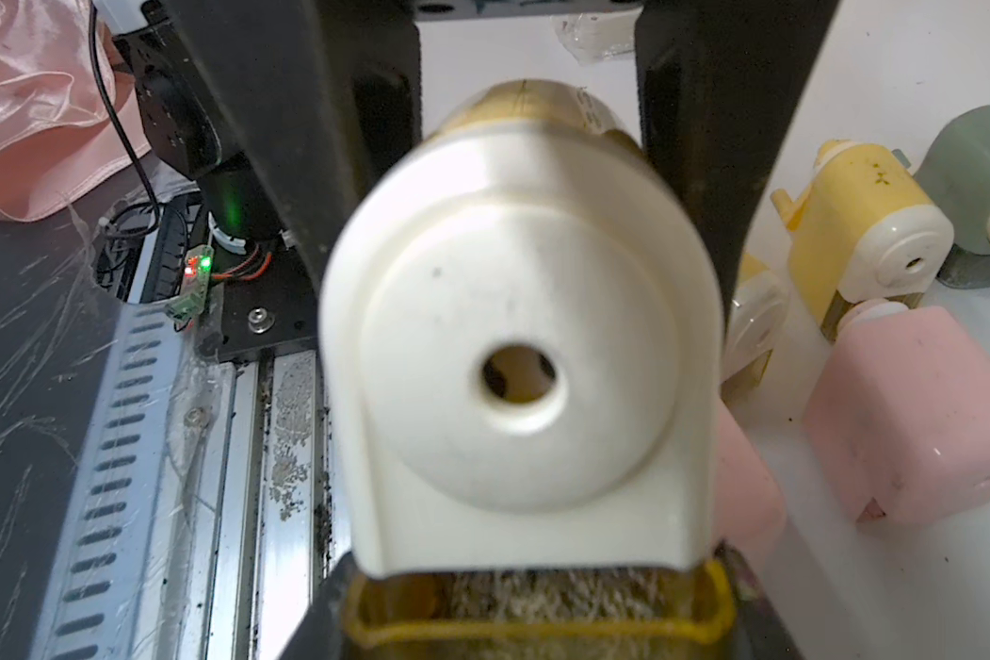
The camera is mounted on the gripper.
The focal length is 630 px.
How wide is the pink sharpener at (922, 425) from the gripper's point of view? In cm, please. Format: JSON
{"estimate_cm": 8.4}

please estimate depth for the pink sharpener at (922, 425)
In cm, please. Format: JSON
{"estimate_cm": 23.6}

